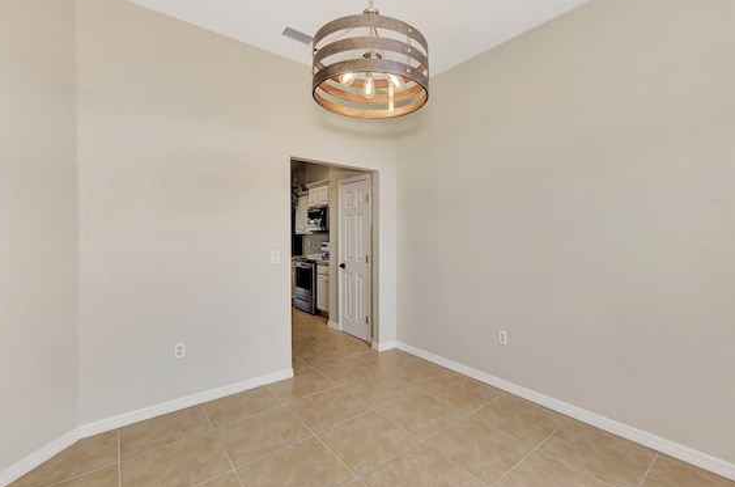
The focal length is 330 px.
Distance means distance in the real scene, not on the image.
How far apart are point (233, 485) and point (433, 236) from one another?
8.80 ft

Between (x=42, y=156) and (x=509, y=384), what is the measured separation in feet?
12.5

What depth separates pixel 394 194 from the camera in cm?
407

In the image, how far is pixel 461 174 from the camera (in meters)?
3.29

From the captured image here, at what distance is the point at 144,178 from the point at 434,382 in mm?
3020

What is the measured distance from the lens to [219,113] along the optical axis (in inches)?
114

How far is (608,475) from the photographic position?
6.09 ft

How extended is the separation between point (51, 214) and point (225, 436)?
185 centimetres

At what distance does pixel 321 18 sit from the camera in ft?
8.71

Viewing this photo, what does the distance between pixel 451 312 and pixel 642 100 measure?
7.76 ft

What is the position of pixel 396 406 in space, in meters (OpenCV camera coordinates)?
(0.26, 1.34, 2.72)

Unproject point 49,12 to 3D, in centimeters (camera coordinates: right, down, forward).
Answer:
(-203, -148, 219)

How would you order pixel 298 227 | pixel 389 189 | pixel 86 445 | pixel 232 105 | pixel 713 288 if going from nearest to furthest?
pixel 713 288, pixel 86 445, pixel 232 105, pixel 389 189, pixel 298 227

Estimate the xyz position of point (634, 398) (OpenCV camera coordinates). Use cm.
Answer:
(183, 105, 215)

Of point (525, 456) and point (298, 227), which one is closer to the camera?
point (525, 456)

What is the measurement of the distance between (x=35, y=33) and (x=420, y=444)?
3.57 m

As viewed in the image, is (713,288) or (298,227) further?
(298,227)

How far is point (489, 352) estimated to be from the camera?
3.07 meters

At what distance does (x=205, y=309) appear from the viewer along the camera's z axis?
2879 mm

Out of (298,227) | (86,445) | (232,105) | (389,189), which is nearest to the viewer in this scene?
(86,445)

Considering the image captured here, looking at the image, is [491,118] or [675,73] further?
[491,118]

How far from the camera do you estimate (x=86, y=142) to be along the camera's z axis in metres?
2.40

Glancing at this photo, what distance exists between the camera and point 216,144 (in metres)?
2.88
